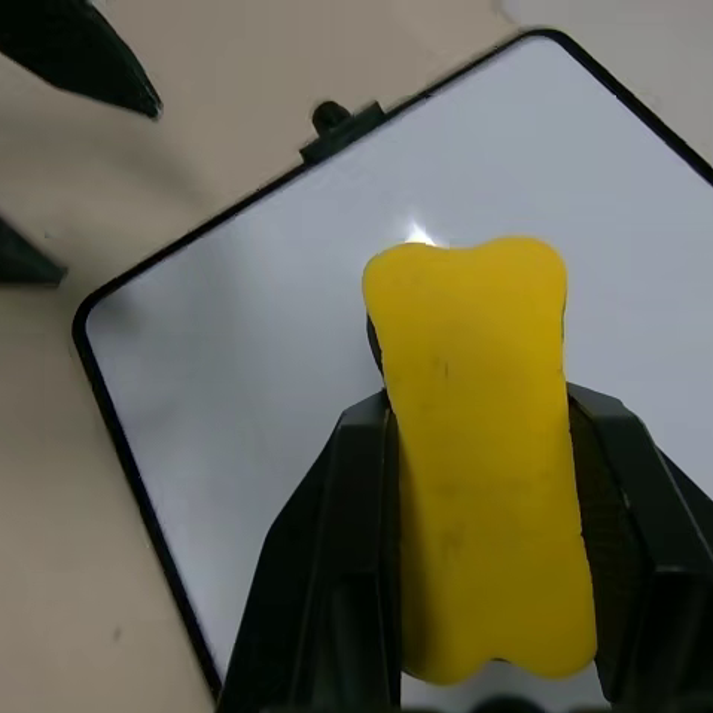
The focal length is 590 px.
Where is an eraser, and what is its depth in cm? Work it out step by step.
Pixel: (478, 448)
Edge pixels: (462, 249), (496, 658)
Size in pixels = √((496 - 462)² + (658 - 249)²) = 410 px
Actual size ≈ 6.1 cm
Distance from the camera = focal length · actual size / size in pixels = 590 · 6.1 / 410 = 8.8 cm
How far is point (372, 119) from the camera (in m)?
0.179
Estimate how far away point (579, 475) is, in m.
0.084
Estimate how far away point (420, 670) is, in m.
0.077
